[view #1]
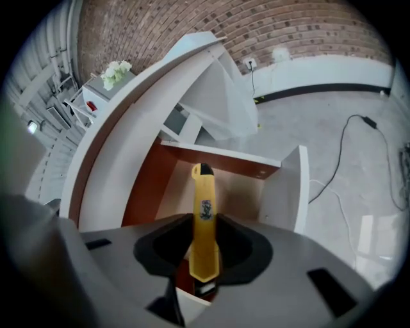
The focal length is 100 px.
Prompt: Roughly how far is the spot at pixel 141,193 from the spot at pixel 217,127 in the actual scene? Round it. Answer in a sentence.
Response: Measured point to point, the spot at pixel 141,193 and the spot at pixel 217,127 are 84 centimetres apart.

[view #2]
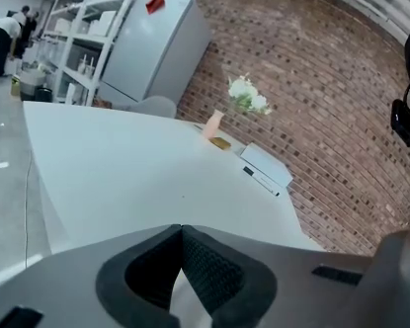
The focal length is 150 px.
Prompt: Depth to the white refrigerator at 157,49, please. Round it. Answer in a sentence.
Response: Looking through the camera, the white refrigerator at 157,49 is about 79 centimetres away.

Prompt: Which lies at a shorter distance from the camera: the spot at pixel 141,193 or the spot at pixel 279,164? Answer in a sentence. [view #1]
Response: Comparing the spot at pixel 141,193 with the spot at pixel 279,164, the nearer to the camera is the spot at pixel 279,164.

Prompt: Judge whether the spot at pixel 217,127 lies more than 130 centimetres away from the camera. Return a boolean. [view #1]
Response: false

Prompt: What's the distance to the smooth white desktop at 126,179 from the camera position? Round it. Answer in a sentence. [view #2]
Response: Judging by eye, the smooth white desktop at 126,179 is 19 centimetres from the camera.

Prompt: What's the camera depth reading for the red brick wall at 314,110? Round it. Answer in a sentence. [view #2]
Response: In camera coordinates, the red brick wall at 314,110 has a depth of 113 centimetres.

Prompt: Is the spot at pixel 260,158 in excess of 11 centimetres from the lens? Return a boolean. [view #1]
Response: true

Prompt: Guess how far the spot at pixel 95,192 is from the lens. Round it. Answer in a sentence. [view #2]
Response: The spot at pixel 95,192 is at a depth of 14 centimetres.

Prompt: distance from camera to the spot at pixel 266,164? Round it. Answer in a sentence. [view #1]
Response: The z-distance from the camera to the spot at pixel 266,164 is 16 centimetres.

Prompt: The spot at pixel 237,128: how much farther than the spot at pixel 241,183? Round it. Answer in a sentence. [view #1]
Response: How much farther the spot at pixel 237,128 is than the spot at pixel 241,183 from the camera: 57 centimetres.

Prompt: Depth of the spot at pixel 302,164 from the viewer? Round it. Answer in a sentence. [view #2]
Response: Looking through the camera, the spot at pixel 302,164 is about 126 centimetres away.

